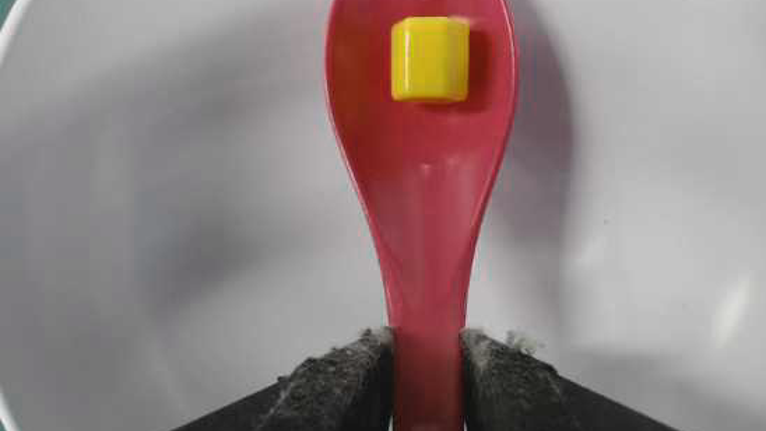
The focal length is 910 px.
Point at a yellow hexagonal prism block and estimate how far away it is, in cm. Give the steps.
Position in the image: (429, 59)
Opposite edges: (429, 17), (429, 101)
Span in pixels = 101 - 17 = 84 px
Physical span ~ 1.5 cm
Depth = focal length * physical span / span in pixels = 910 * 1.5 / 84 = 16.2 cm
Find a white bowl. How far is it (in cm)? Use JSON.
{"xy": [169, 248], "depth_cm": 20.0}
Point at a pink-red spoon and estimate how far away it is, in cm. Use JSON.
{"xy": [427, 235], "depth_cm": 16.9}
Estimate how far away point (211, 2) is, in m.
0.18
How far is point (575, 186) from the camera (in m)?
0.20
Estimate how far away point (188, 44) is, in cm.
18.5
